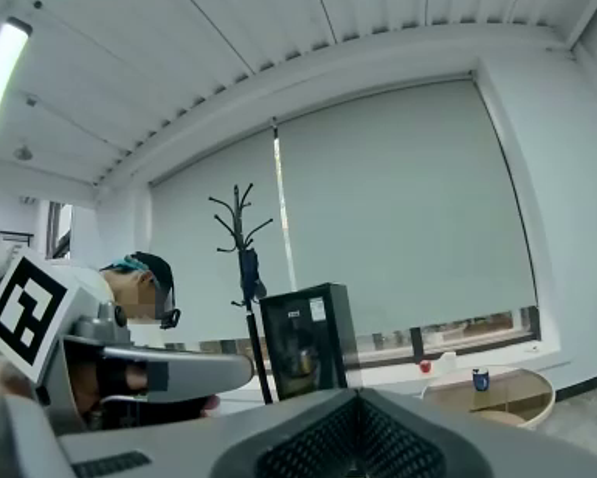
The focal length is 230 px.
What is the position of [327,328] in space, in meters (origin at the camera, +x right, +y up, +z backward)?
(0.122, -0.404, -1.013)

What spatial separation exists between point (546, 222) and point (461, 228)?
0.55m

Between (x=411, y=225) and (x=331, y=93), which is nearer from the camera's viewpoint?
(x=411, y=225)

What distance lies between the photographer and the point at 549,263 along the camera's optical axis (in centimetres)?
87.0

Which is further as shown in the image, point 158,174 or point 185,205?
point 158,174

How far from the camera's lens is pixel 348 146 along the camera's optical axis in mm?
1735

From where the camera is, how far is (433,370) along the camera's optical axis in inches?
44.90

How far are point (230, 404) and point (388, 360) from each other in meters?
1.32

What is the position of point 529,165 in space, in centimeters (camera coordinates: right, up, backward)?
(136.6, 53.5, -99.4)

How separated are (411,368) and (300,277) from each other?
103.3 cm

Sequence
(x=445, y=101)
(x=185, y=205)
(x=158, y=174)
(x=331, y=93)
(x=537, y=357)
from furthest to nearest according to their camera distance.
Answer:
1. (x=158, y=174)
2. (x=185, y=205)
3. (x=331, y=93)
4. (x=445, y=101)
5. (x=537, y=357)

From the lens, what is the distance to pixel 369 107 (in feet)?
5.64

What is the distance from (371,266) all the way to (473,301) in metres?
0.74

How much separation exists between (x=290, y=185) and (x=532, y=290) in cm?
193.3

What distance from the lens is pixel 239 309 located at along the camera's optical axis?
194.1 centimetres

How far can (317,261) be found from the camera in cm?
169.5

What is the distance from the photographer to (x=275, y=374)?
1100 millimetres

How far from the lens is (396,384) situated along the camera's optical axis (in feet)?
3.75

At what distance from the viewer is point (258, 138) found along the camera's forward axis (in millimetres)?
2115

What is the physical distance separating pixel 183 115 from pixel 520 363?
131.92 inches

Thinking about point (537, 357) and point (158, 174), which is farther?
point (158, 174)

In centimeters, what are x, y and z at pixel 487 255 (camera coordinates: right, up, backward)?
(120.4, -6.9, -119.1)

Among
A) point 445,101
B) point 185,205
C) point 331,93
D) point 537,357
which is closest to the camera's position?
point 537,357
